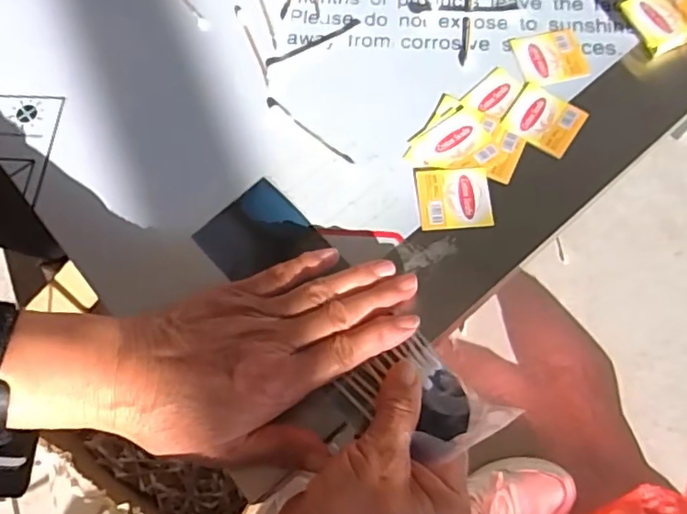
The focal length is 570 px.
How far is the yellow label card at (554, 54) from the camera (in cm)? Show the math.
Edges: (517, 63), (582, 49)
Real size ≈ 4.5 cm
Size in pixels = sqrt((582 - 517)^2 + (63 - 49)^2) = 66 px
Distance = focal length * real size / size in pixels = 570 * 4.5 / 66 = 38.9 cm
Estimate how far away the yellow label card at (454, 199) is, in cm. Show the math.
Edges: (417, 198), (490, 198)
Real size ≈ 4.5 cm
Size in pixels = 490 - 417 = 73 px
Distance = focal length * real size / size in pixels = 570 * 4.5 / 73 = 35.1 cm
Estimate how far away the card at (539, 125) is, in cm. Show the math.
Edges: (513, 103), (575, 137)
Real size ≈ 4.6 cm
Size in pixels = sqrt((575 - 513)^2 + (137 - 103)^2) = 71 px
Distance = focal length * real size / size in pixels = 570 * 4.6 / 71 = 36.9 cm
